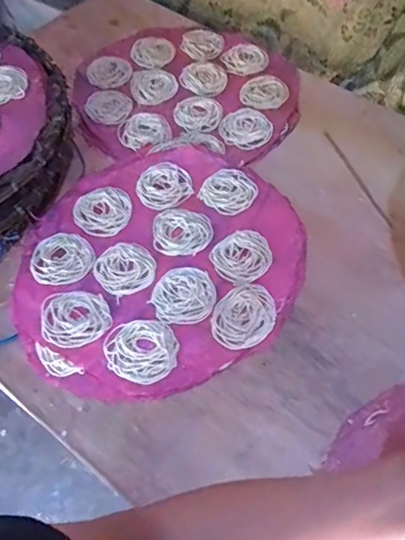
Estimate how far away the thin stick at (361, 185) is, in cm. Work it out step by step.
Endpoints: (324, 131), (391, 226)
Physical span ≈ 16.0 cm
Span in pixels = √((391 − 324)² + (226 − 131)²) = 116 px
Focal length ≈ 490 px
Depth = focal length × physical span ÷ span in pixels = 490 × 16.0 ÷ 116 = 67.6 cm
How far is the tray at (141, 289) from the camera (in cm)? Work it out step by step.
Endpoints: (16, 272), (305, 272)
Physical span ≈ 35.5 cm
Span in pixels = 305 − 16 = 289 px
Depth = focal length × physical span ÷ span in pixels = 490 × 35.5 ÷ 289 = 60.2 cm
